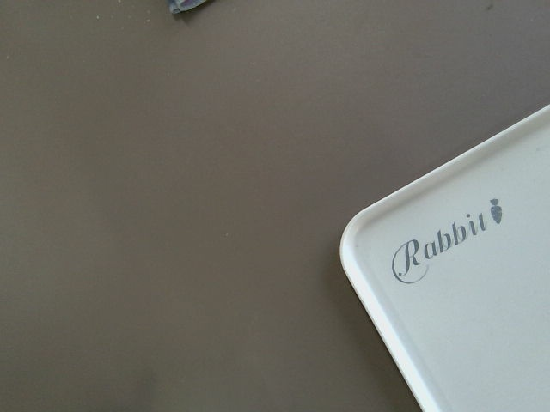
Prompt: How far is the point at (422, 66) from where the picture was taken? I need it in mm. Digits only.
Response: 300

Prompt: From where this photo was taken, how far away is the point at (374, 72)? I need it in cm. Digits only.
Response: 31.0

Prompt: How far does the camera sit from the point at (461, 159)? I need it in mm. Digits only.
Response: 281

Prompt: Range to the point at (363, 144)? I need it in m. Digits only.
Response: 0.308

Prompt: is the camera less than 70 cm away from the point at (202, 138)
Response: Yes

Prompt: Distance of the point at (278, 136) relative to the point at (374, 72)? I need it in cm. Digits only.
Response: 8.9

